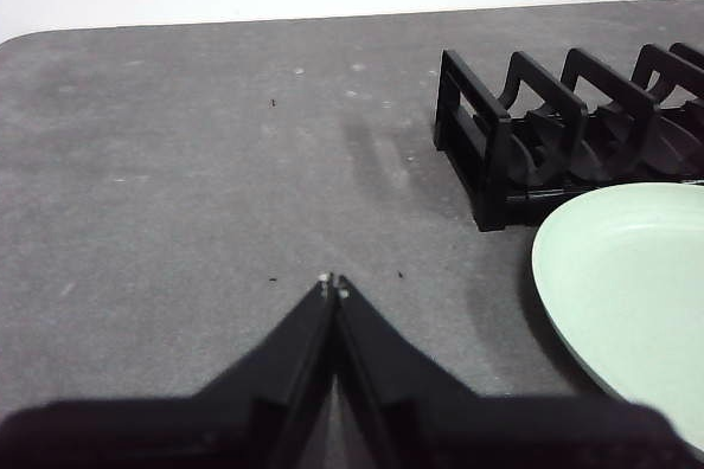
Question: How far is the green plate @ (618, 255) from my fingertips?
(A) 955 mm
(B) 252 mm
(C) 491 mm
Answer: B

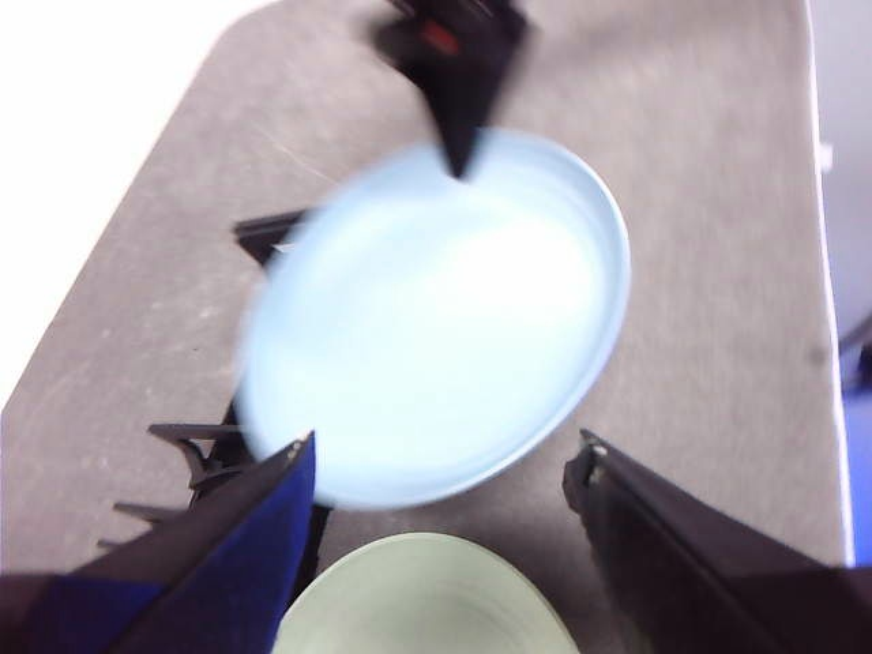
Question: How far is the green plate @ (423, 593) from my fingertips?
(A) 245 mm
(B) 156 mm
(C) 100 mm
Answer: A

